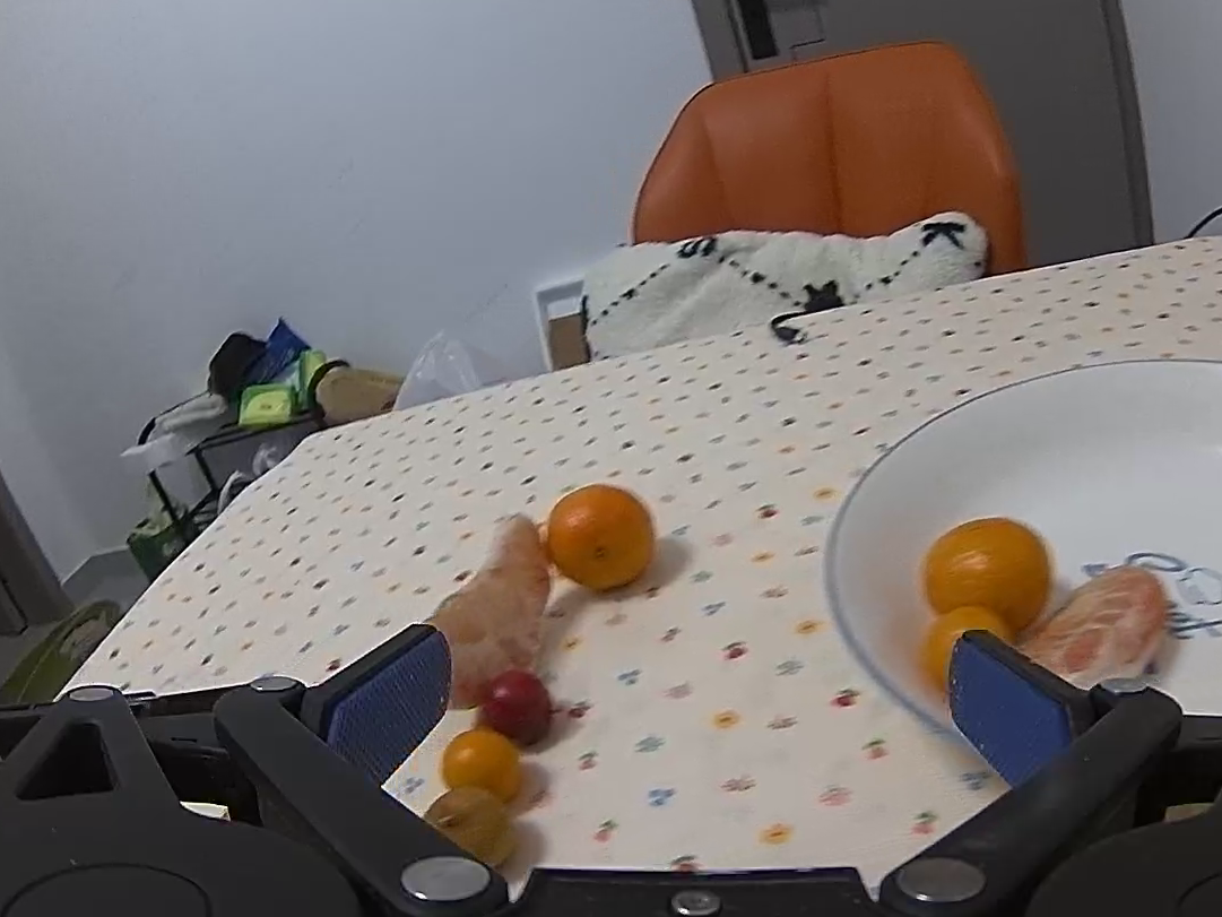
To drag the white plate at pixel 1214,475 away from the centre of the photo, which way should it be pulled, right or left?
right
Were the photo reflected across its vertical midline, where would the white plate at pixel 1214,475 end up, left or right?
left
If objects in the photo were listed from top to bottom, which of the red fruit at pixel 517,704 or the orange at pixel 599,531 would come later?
the red fruit
